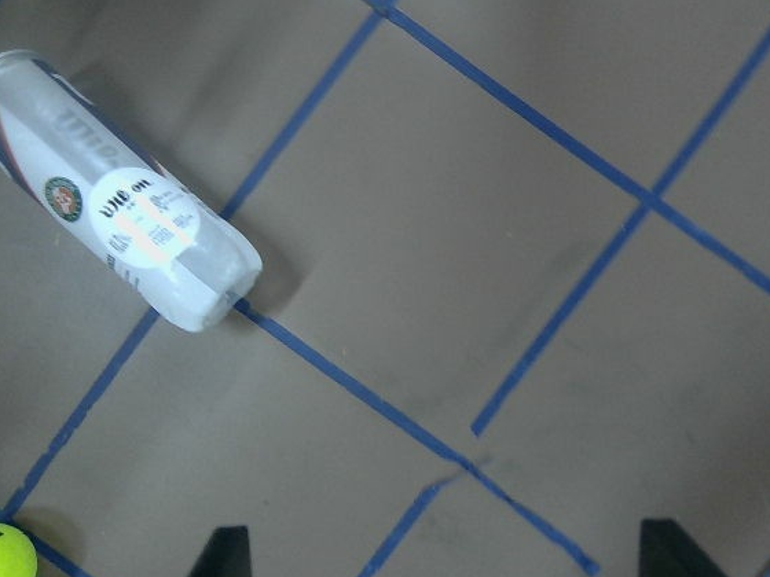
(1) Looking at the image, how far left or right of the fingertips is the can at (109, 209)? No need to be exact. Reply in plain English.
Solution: Approximately 190 mm to the left.
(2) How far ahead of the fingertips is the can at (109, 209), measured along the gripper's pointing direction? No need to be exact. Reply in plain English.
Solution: 244 mm more.
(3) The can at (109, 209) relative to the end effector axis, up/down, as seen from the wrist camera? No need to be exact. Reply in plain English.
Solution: Moving 93 mm up aligns it.
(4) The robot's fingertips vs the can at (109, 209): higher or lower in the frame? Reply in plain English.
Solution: The robot's fingertips are lower in the frame.
